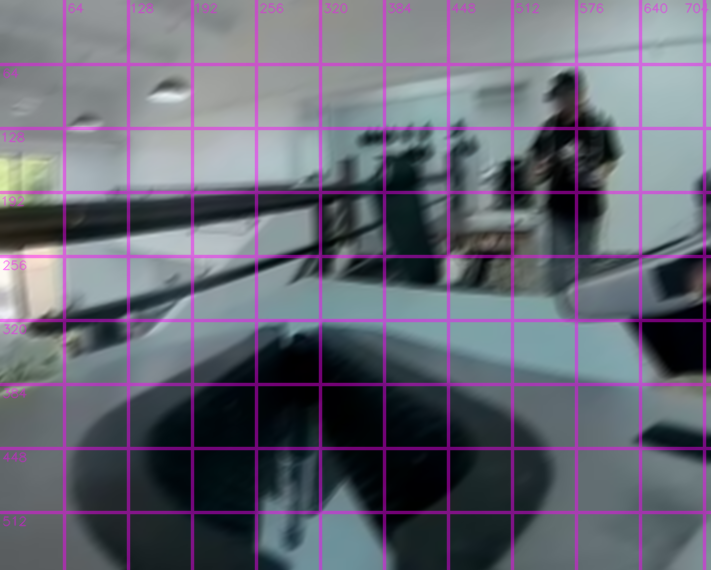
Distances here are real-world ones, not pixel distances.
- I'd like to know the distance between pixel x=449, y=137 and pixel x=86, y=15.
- 585 cm
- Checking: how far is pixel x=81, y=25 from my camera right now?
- 359 cm
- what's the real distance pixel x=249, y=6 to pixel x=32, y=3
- 328 cm
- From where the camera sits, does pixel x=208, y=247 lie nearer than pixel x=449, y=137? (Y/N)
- N
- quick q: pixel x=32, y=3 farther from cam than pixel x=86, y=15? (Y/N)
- N
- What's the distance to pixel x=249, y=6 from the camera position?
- 437 cm
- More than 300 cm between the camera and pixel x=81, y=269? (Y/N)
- Y
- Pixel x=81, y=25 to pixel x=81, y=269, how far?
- 506 cm
